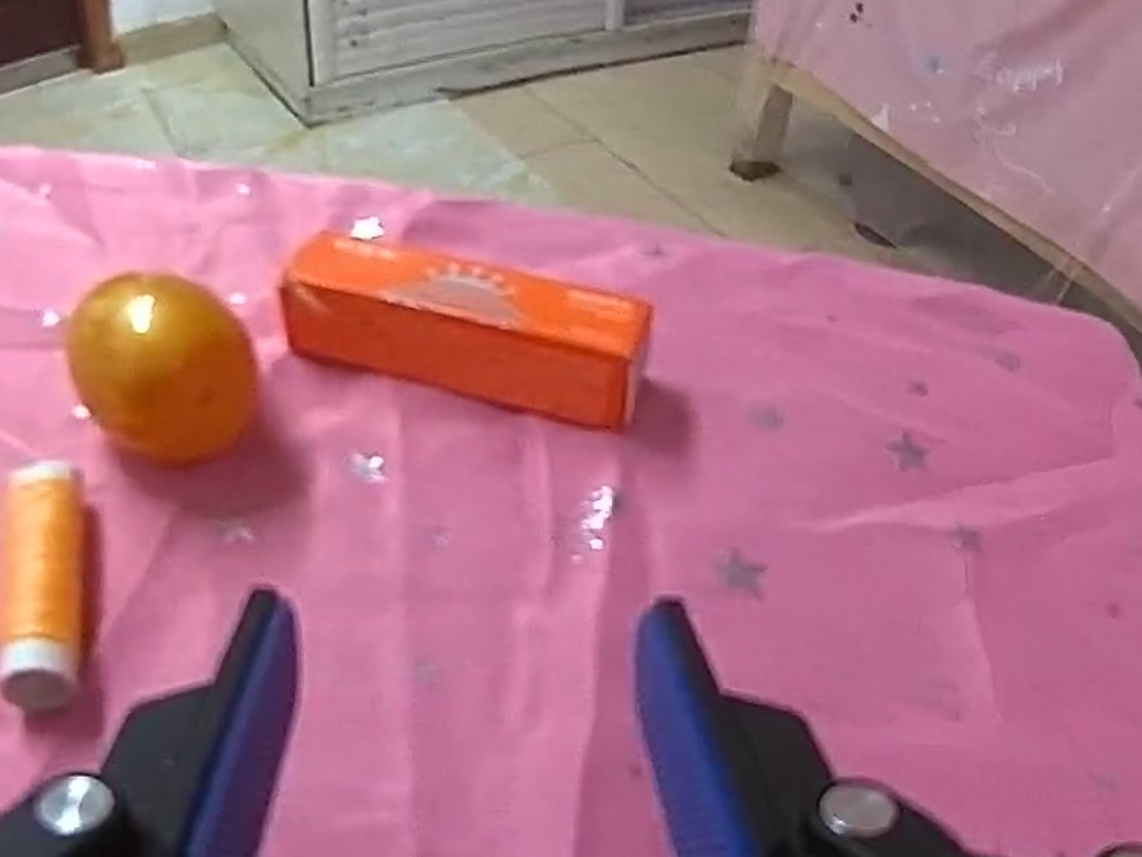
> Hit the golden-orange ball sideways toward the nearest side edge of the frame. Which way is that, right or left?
left
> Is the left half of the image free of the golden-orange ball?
no
